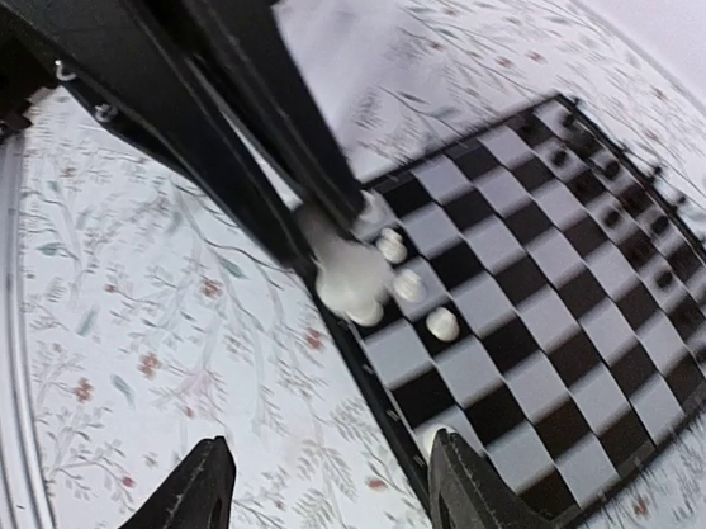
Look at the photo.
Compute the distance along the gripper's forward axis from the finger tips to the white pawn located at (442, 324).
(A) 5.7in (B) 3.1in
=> (A)
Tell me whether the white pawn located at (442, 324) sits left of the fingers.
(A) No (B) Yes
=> (A)
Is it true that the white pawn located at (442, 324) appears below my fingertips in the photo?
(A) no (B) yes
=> (A)
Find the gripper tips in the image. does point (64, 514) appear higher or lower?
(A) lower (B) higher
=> (A)
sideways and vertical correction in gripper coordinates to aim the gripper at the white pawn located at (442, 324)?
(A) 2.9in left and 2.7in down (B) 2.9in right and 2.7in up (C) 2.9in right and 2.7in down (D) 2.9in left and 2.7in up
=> (C)
